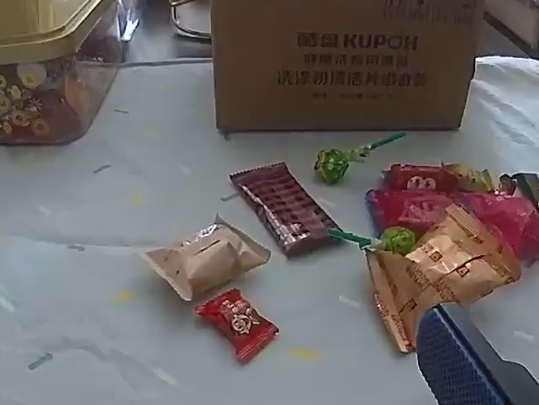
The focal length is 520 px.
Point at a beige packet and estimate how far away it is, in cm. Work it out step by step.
Location: (206, 258)
Endpoints: (164, 280), (251, 239)
Size in pixels = √((251 − 164)² + (280 − 239)²) = 96 px
Real size ≈ 5.8 cm
Depth = focal length × real size ÷ size in pixels = 520 × 5.8 ÷ 96 = 31.4 cm
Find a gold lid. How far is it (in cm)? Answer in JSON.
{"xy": [38, 50], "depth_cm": 40.3}
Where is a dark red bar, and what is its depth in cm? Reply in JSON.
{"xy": [283, 208], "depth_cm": 35.1}
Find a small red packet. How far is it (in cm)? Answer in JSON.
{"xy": [237, 324], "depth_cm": 26.3}
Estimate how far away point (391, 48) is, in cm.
40.0
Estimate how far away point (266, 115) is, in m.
0.44
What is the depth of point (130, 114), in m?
0.49
